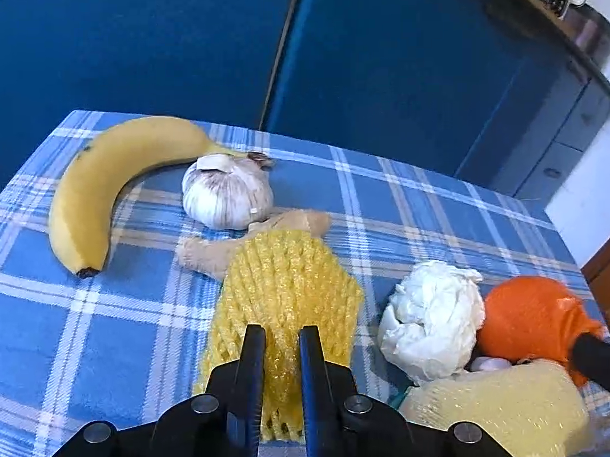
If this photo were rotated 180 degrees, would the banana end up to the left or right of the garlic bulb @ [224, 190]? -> right
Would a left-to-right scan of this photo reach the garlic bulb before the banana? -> no
